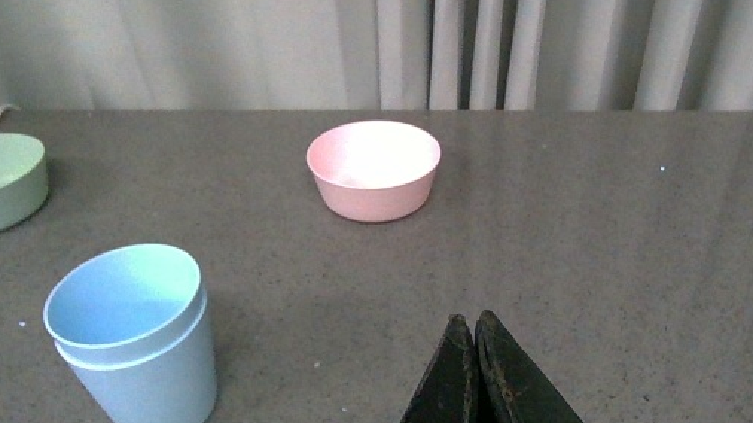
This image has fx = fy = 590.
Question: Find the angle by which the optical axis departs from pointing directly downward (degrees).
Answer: ~55 deg

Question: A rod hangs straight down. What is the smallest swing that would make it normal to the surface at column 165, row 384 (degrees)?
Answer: ~82 deg

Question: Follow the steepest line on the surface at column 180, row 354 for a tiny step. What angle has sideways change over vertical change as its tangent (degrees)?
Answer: ~5 deg

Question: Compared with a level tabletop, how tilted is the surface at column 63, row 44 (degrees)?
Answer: ~87 deg

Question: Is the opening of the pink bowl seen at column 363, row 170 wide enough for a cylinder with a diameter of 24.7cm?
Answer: no

